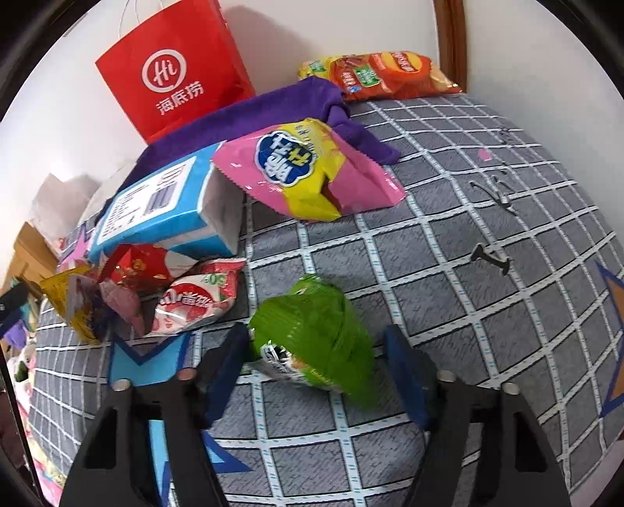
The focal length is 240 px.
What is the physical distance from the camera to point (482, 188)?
15.9 centimetres

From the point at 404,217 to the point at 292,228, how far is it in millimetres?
82

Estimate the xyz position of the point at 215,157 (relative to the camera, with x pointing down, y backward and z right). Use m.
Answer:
(-0.078, -0.151, -0.073)

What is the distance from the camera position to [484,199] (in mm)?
153

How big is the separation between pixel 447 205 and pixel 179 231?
0.634 feet

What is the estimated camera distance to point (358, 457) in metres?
0.09

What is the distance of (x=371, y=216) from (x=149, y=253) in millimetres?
155

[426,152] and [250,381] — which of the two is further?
[426,152]

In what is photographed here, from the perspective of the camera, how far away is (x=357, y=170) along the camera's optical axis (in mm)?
146

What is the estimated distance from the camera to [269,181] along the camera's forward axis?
0.463 ft

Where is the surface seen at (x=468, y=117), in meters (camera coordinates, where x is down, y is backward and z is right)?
(-0.201, -0.231, 0.206)

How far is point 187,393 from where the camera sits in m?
0.07

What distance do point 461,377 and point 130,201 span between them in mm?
278

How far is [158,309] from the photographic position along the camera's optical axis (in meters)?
0.13

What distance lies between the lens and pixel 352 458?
0.09m

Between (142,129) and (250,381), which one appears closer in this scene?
(250,381)

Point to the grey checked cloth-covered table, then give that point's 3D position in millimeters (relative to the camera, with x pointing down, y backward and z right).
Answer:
(449, 242), at (-15, -143, 88)

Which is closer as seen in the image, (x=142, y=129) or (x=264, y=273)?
(x=264, y=273)
